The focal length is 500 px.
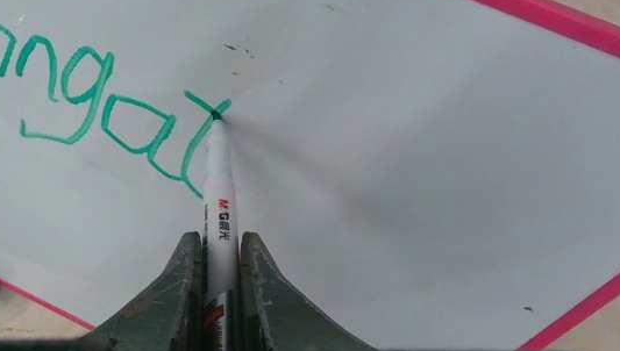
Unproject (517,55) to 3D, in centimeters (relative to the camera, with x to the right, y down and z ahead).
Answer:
(5.6, -3.3, 14.6)

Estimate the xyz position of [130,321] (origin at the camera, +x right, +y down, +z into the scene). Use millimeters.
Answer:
(-29, 24, 78)

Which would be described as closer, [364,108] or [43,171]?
[364,108]

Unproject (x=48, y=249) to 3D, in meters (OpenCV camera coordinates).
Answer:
(-0.153, 0.043, 0.275)

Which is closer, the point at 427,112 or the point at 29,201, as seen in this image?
the point at 427,112

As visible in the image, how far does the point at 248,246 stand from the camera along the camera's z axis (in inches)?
4.81

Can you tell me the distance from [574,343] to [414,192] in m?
0.28

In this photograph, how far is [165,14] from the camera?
167 mm

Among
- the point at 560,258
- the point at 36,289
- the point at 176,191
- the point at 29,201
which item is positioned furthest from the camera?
the point at 36,289

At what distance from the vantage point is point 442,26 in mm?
147

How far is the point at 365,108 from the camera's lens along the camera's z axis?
168 mm

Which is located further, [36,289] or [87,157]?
[36,289]

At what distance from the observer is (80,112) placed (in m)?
0.20

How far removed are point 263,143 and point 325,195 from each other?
1.20 inches

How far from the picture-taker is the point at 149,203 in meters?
0.23

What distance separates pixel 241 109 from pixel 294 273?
0.265 ft

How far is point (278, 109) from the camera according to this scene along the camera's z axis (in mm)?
176

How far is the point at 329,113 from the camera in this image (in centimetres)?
17.2

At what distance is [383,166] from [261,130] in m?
0.04

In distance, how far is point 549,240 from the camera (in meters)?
0.17

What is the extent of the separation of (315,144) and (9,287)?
26.6 centimetres

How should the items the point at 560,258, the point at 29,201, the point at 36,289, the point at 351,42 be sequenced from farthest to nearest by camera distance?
the point at 36,289
the point at 29,201
the point at 560,258
the point at 351,42

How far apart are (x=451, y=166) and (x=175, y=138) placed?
10.5 cm
